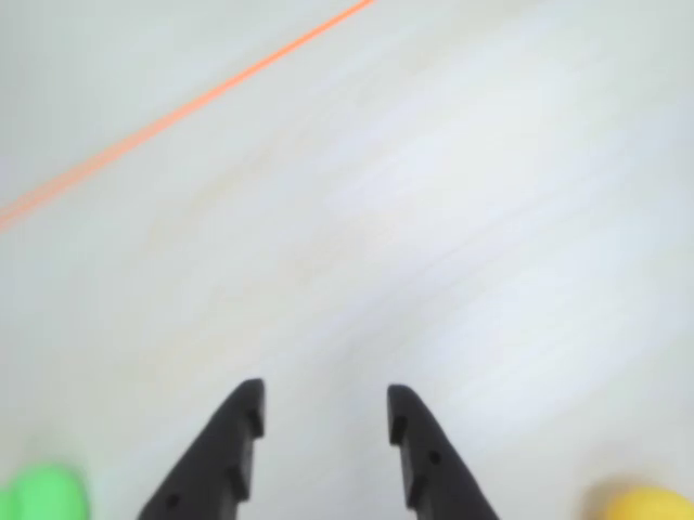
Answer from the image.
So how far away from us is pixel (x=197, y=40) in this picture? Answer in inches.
Somewhere near 12 in.
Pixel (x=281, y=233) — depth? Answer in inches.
That's 10 in.
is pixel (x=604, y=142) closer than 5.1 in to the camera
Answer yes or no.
No.
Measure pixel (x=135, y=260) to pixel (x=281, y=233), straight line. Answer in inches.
Around 4 in.
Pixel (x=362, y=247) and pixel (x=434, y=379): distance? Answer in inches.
Somewhere around 4 in.
